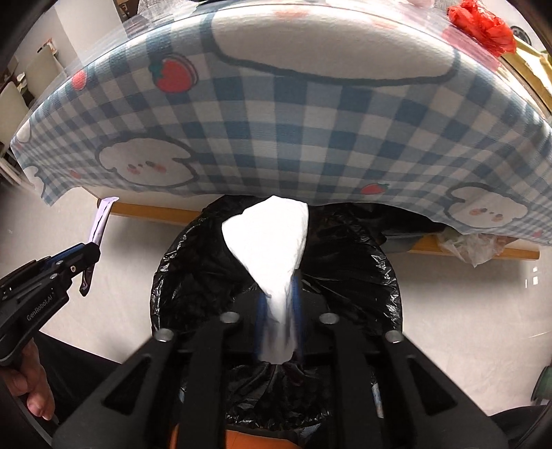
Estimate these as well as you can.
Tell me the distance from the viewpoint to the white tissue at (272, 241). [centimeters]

12.5 centimeters

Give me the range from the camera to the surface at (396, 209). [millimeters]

271 millimeters

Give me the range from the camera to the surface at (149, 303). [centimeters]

45.3 centimeters

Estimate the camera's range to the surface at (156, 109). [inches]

3.7 inches

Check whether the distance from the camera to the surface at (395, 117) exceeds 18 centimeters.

no

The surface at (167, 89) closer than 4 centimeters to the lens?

no

